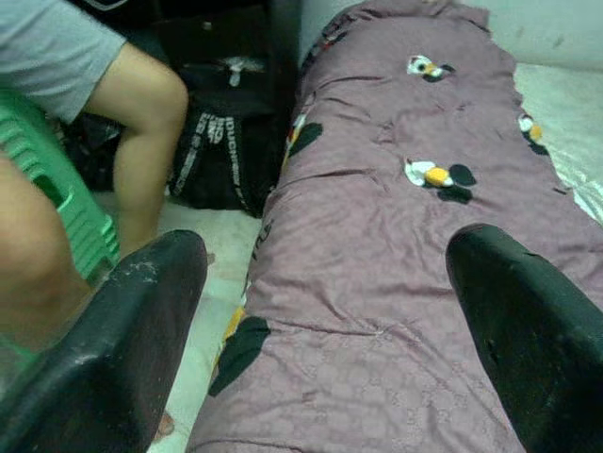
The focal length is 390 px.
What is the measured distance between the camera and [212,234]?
112.1cm

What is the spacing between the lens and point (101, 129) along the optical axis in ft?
3.588

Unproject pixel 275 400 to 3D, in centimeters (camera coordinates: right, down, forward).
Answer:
(-2.7, 17.4, 38.2)

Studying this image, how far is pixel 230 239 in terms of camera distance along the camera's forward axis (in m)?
1.112

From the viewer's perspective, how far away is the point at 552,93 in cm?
103.9

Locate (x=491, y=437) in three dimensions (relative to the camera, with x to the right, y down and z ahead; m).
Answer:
(0.177, 0.199, 0.358)

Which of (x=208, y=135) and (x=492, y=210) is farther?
(x=208, y=135)

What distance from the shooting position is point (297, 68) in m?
1.251

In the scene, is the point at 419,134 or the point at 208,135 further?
the point at 208,135

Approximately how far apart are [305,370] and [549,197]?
1.707ft

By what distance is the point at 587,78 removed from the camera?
1148mm

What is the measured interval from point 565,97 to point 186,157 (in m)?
1.043

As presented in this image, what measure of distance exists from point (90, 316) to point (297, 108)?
1.012 meters

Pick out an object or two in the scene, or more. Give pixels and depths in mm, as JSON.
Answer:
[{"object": "quilt", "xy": [376, 310], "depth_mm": 455}]

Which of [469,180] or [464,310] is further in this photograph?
[469,180]

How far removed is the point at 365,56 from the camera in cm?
97.5

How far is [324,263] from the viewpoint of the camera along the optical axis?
1.668 ft

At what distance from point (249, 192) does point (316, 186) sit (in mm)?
525
